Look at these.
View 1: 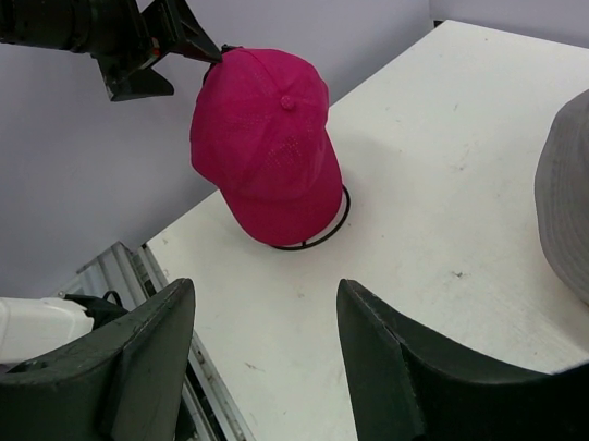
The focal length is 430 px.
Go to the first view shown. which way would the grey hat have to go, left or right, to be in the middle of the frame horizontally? left
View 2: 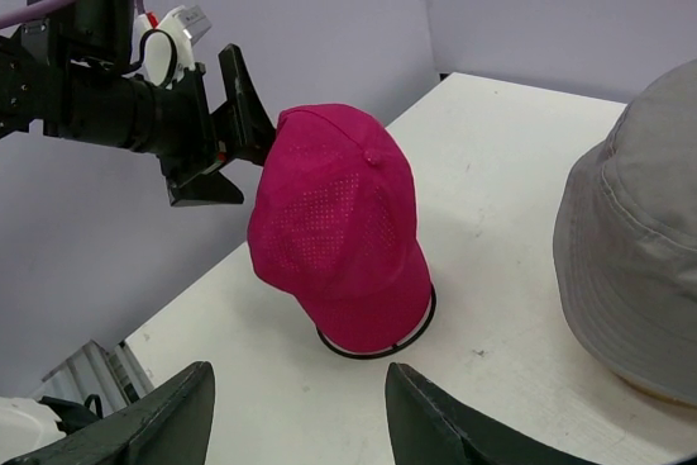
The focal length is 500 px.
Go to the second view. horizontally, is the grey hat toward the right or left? right
